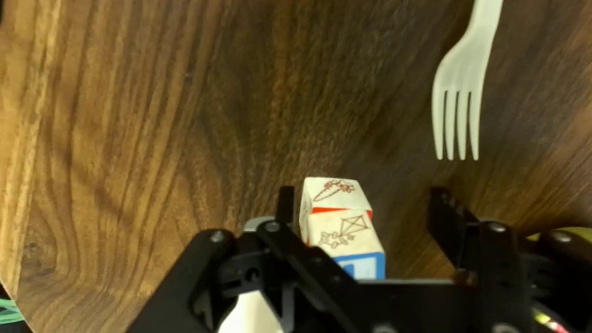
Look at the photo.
- the spot at <259, 153> depth from viewpoint: 17.6 cm.
- camera depth of the spot at <281, 140>: 17.4 cm.
- 3D distance between the stacked toy blocks near <344, 226> and the spot at <29, 260>: 18.0 cm.
- the spot at <168, 151> z-depth: 17.1 cm.
- distance camera to the stacked toy blocks near <344, 226>: 15.1 cm.
- viewer distance to the white fork near <462, 88>: 16.7 cm.
- the spot at <29, 260> to the spot at <50, 21> depth separation: 5.2 cm.
- estimated depth of the spot at <254, 55>: 15.4 cm.
